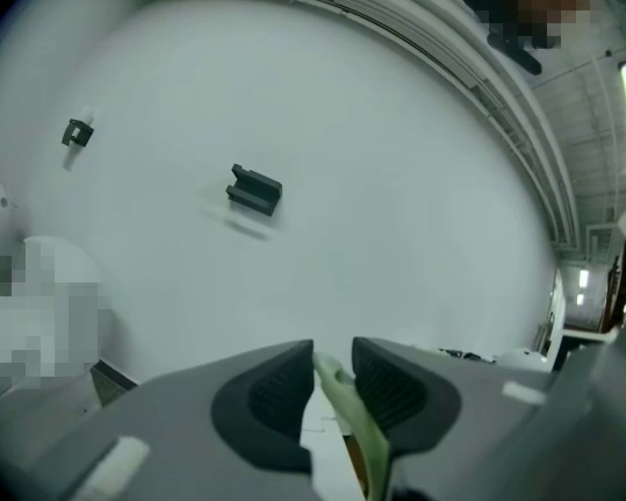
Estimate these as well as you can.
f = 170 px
(1) How far back from the lens is point (270, 114)? Spell it out.
Solution: Twenty-five inches.
(2) Tell me the distance from the viewpoint to point (294, 207). Spell it out.
Solution: Twenty-six inches.
(3) i need the depth for point (231, 173)
Spell it out.
Solution: Twenty-four inches.
(4) Compute the depth of point (375, 221) in camera coordinates. Spell it out.
Solution: Twenty-eight inches.
(5) Please tell me the depth of point (271, 150) as seen from the camera. Spell it out.
Solution: Twenty-five inches.
(6) Point (329, 128) — depth? Spell it out.
Solution: Twenty-seven inches.
(7) Could you estimate how far point (236, 122) is from the camera? Spell it out.
Solution: Twenty-four inches.
